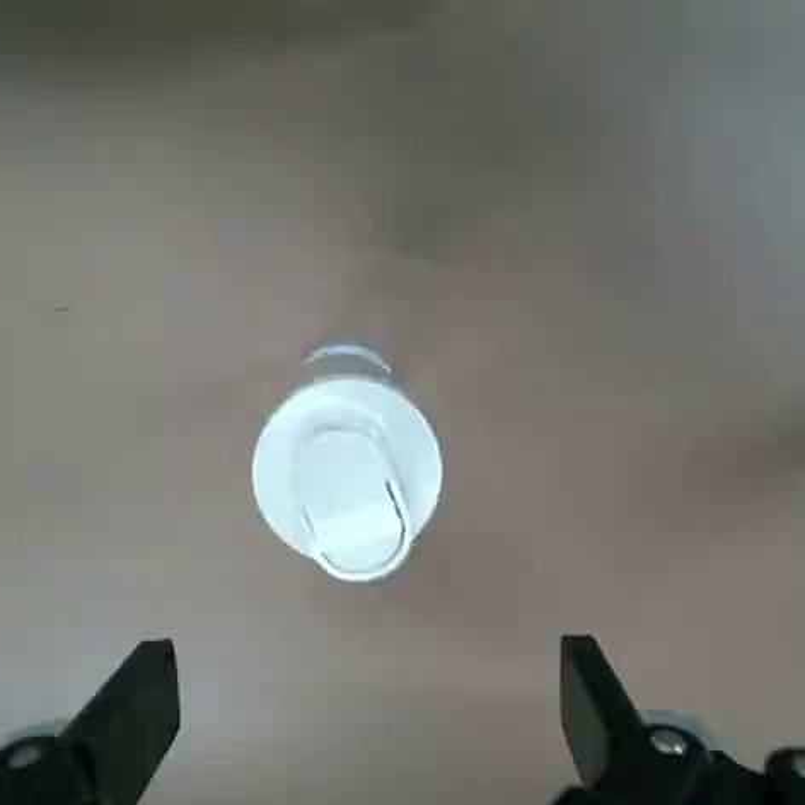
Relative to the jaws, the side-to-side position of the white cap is 0.8 cm to the left.
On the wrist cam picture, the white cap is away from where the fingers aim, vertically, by 4.1 cm up.
